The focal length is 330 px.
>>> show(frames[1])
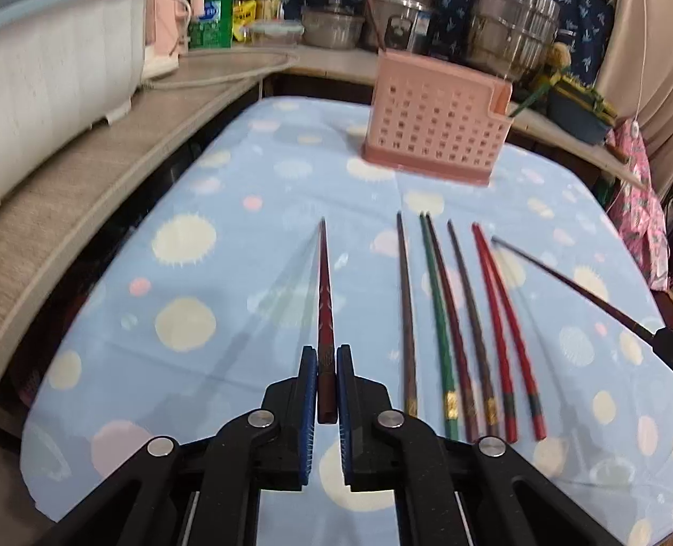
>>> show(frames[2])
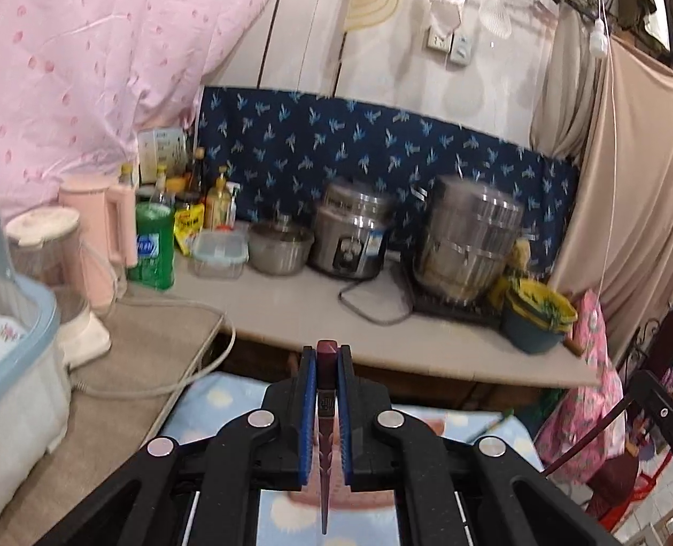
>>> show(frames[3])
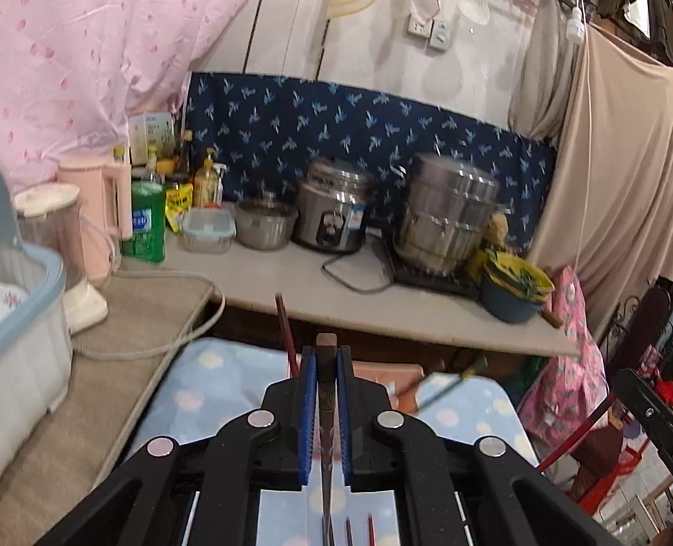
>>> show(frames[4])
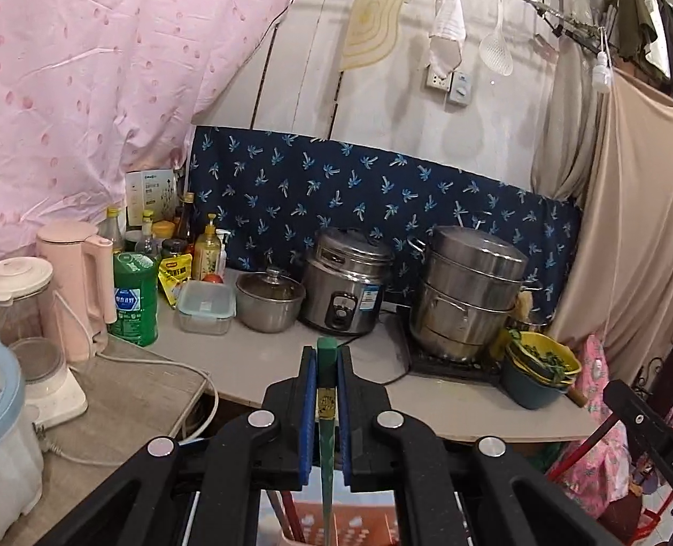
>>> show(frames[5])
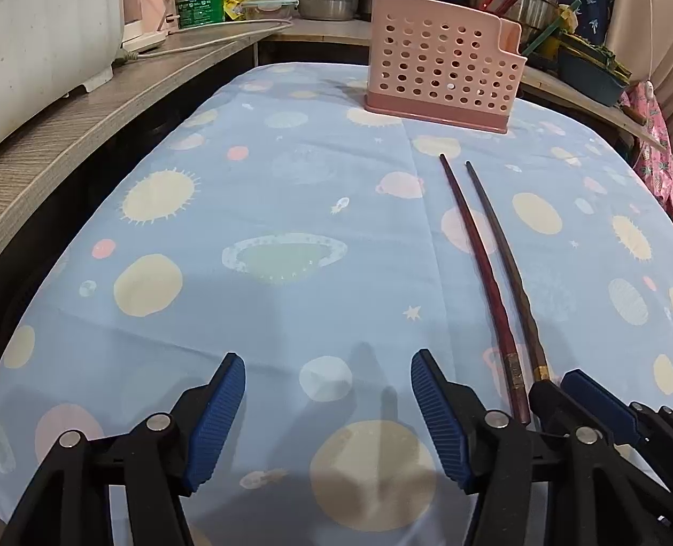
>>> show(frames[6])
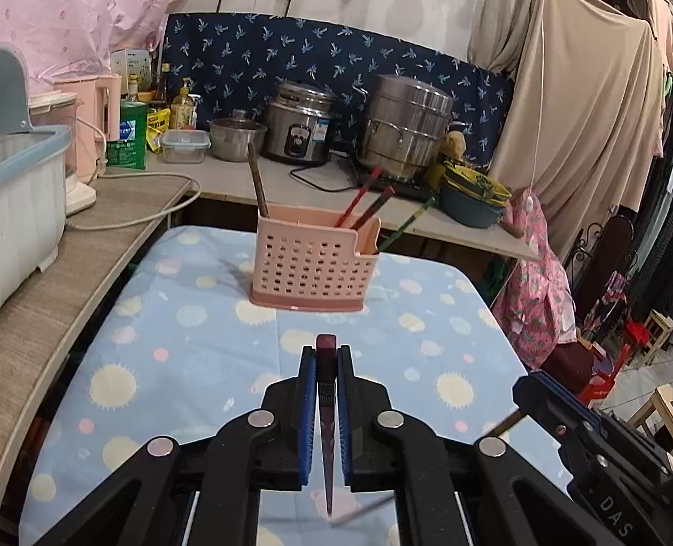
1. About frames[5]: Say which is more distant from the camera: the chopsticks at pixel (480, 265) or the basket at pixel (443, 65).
The basket is more distant.
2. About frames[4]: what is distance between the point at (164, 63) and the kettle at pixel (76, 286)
About 64.1 cm apart.
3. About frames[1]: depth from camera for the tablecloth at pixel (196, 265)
Its depth is about 26.3 cm.
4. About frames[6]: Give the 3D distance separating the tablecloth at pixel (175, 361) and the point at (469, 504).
It comes to 39.0 cm.
